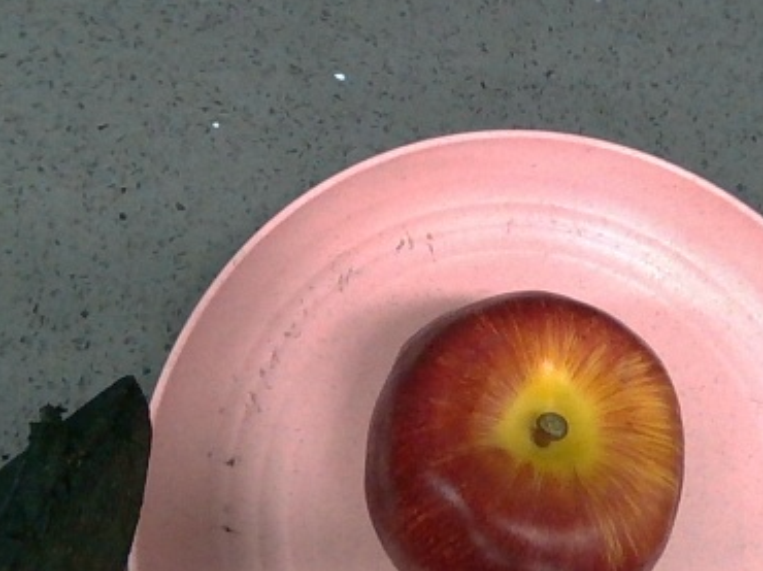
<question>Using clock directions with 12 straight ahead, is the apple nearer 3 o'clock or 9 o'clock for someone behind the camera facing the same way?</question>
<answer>3 o'clock</answer>
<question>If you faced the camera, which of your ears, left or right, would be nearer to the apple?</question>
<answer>left</answer>
